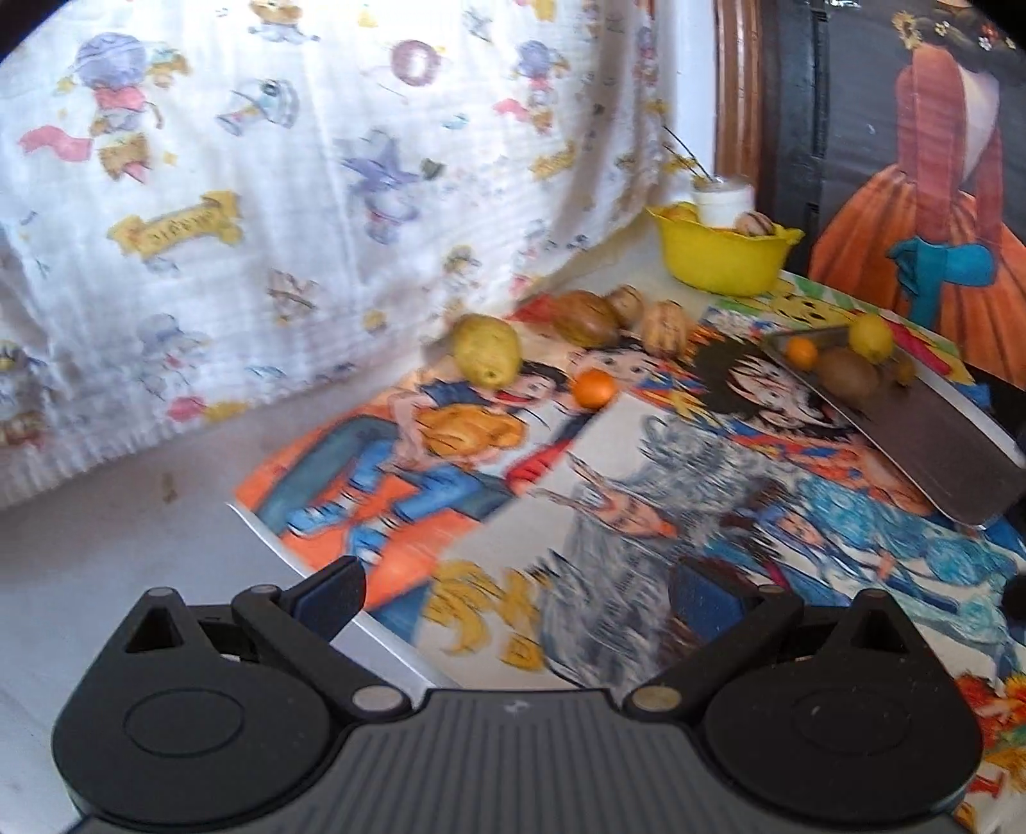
Operator: Which way along the image's horizontal axis does the yellow lemon-like fruit at (871, 337) need to go to meet the brown fruit at (582, 317)? Reply with left or right.
Robot: left
Operator: is the brown fruit at (582, 317) more than 5 cm across
Robot: yes
Operator: Which vertical direction in the frame gets the white jar over to the yellow lemon-like fruit at (871, 337)?
Robot: down
Operator: Should the white jar be moved right or left so that it lands in the horizontal middle of the photo?
Robot: left
